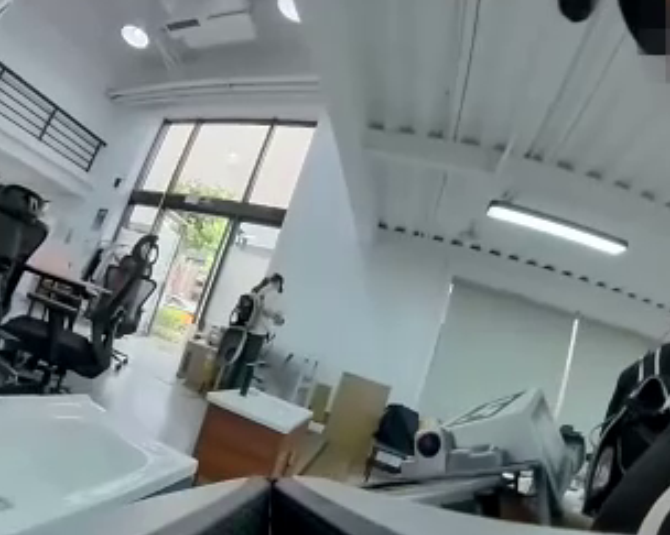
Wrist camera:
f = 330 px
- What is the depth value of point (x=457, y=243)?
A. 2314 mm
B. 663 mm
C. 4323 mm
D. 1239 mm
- C
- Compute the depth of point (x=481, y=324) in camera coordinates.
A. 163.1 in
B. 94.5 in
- A
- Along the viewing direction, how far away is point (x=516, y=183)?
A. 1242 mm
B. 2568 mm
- B
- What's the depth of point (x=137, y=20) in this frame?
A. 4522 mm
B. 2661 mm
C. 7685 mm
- A
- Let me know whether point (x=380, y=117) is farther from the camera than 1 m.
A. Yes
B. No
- A
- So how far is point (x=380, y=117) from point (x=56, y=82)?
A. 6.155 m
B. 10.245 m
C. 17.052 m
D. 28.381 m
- A
